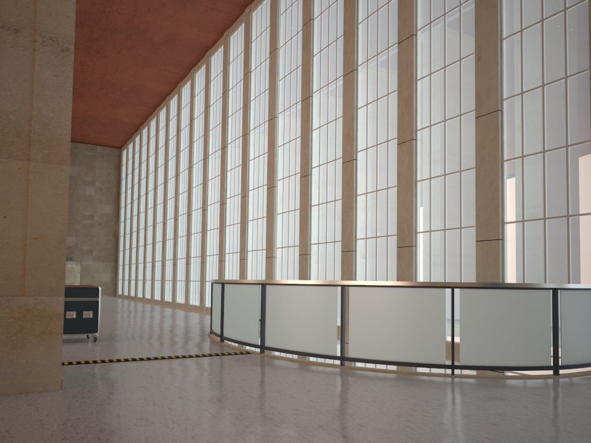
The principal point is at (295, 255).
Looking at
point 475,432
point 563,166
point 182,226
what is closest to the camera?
point 475,432

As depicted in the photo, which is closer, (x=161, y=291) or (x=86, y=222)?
(x=161, y=291)

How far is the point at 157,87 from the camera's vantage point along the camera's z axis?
41379 millimetres

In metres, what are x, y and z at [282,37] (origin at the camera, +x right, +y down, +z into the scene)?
(-0.65, -10.86, 25.46)

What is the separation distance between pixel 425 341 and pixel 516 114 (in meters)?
7.31

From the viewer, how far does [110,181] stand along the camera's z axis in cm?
6016

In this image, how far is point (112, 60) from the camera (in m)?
36.4

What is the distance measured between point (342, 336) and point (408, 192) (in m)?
7.81

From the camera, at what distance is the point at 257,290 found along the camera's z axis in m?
12.4

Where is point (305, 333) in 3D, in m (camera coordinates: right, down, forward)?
(0.22, 1.71, 11.09)

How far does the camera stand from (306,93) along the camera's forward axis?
74.9 feet

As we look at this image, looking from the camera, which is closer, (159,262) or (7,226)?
(7,226)

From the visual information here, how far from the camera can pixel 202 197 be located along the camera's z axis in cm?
3462

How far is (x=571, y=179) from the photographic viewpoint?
12081 millimetres

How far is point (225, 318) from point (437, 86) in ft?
31.8

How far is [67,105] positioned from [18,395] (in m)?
4.51

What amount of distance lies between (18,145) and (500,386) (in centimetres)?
873

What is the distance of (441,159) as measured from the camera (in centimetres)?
1575

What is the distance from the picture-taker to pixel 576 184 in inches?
471

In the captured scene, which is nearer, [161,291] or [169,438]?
[169,438]

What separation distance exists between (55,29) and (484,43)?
36.9 ft

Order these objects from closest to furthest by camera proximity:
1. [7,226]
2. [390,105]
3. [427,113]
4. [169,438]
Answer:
1. [169,438]
2. [7,226]
3. [427,113]
4. [390,105]

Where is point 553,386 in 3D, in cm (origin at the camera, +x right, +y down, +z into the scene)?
(442, 226, 874)
